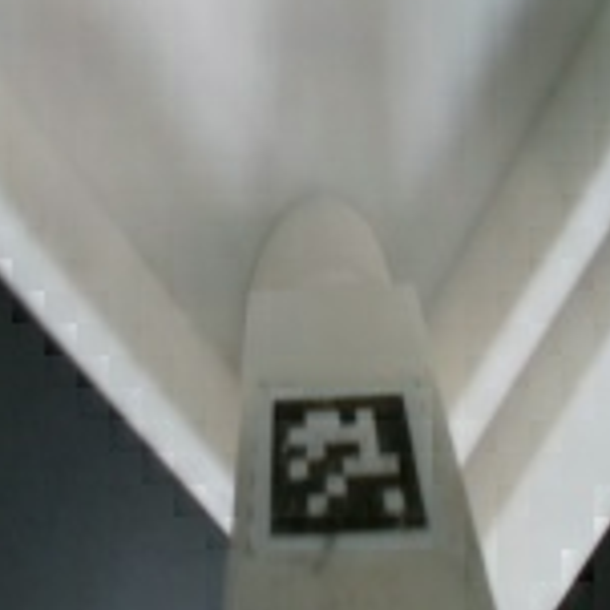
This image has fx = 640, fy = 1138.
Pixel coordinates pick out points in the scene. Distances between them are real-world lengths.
Let me check the distance from the spot at pixel [474, 280] to the spot at pixel [42, 212].
94 millimeters
Looking at this photo, what's the depth of the spot at pixel [527, 511]?
135 millimeters
Compute the depth of the spot at pixel [159, 438] in camera coordinates.
126 millimeters
From where this photo was taken, how far away is the spot at pixel [502, 531]?
136 millimeters
Is the spot at pixel [42, 212] or is the spot at pixel [300, 216] the farther one from the camera?
the spot at pixel [300, 216]
